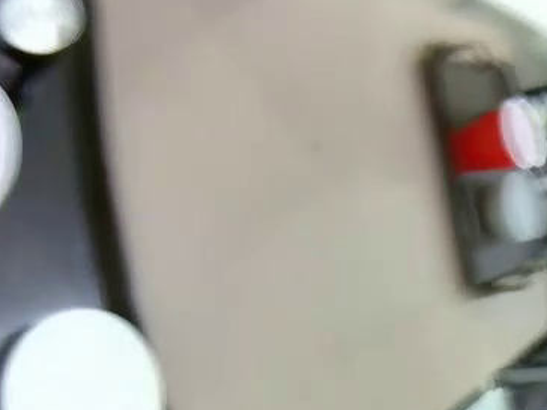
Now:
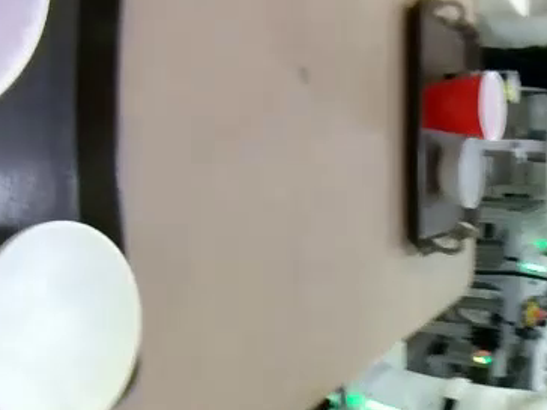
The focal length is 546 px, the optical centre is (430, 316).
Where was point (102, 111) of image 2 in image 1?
[104, 219]
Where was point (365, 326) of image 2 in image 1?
[434, 376]
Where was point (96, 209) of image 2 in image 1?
[116, 302]
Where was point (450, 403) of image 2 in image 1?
out of view
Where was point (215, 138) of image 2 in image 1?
[226, 224]
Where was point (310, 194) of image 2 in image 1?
[340, 258]
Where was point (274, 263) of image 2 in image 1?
[313, 328]
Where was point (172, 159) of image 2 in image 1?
[186, 250]
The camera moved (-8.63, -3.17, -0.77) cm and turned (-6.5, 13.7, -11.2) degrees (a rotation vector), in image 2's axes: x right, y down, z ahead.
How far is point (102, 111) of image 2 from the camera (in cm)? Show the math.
Match in image 1: (104, 219)
Lens distortion: too large to triangulate
Depth ~ 27.2 cm
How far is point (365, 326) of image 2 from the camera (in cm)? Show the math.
Match in image 1: (434, 376)
Lens distortion: small
Without the rotation = (434, 376) rotated by (6.5, -13.7, 11.2) degrees = (296, 301)
Disparity in x = 296 - 365 = -69 px
Pixels from centre = 296 - 430 = -134 px
Depth = (focal length * move right - pixels from centre * move ahead) / disparity = (546 * (-8.63) - (-134) * (-0.77)) / (-69) = (-4711.98 - 103.18) / (-69) = -4815.16 / (-69) = 69.8 cm
